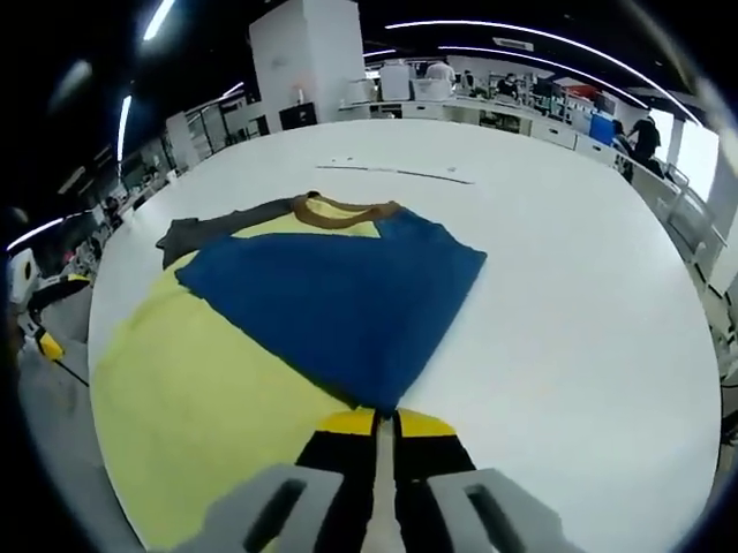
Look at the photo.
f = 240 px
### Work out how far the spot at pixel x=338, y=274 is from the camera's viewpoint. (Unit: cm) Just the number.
18.8

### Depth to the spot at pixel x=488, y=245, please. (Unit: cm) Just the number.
20.6

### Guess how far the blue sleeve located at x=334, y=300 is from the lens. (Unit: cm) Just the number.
17.2

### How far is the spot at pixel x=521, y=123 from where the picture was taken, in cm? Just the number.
303.2

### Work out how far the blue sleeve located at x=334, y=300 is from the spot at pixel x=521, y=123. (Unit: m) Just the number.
4.971

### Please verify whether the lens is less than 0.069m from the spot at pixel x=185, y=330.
No.

